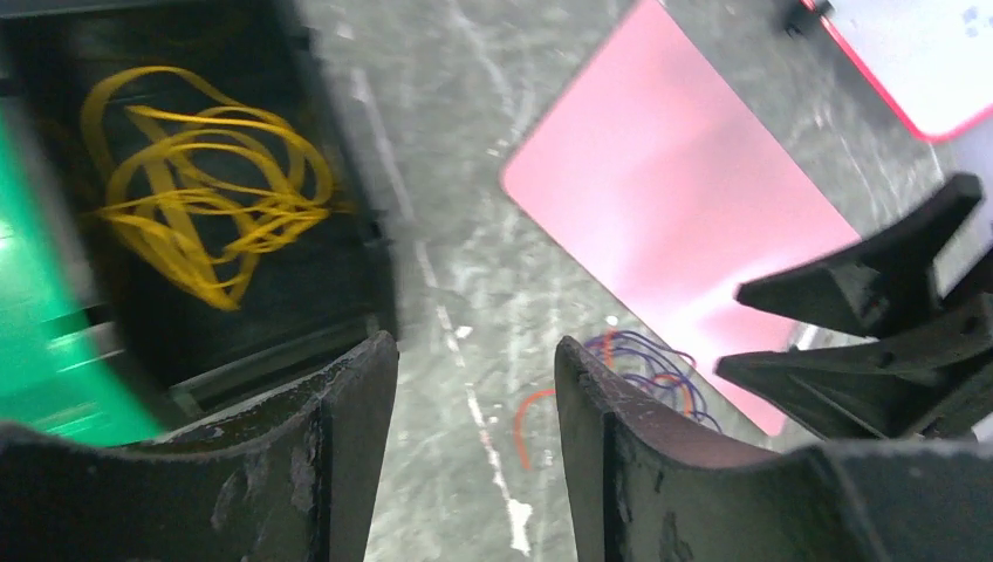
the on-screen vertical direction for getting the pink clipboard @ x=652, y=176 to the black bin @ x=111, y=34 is up
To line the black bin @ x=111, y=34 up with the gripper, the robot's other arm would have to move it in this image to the right.
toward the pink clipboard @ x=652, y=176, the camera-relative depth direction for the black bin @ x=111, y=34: farther
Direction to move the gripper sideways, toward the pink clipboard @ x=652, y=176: right.
